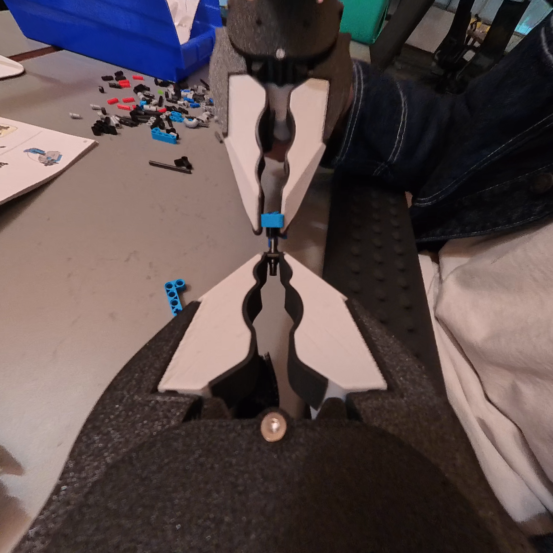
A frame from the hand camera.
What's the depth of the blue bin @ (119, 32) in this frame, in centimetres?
36.2 centimetres

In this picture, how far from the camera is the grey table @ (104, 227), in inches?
8.3 inches

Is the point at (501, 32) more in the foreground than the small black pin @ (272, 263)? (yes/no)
No

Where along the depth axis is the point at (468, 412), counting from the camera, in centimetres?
20.6 centimetres

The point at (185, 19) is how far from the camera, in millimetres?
417 millimetres

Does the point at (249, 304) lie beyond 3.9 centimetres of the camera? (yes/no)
Yes

